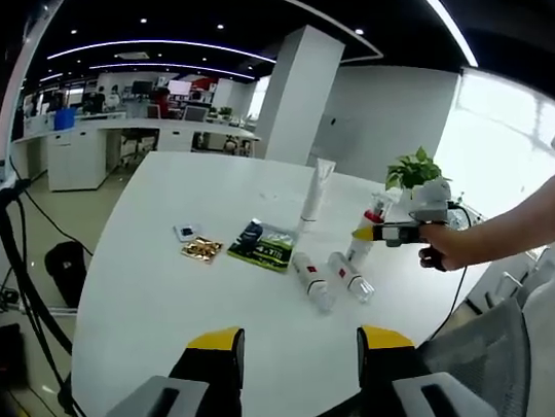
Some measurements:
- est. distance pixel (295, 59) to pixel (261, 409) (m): 3.12
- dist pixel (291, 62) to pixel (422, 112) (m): 1.84
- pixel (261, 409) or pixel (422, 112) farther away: pixel (422, 112)
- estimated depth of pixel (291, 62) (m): 2.43
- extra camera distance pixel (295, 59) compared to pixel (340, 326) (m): 2.09
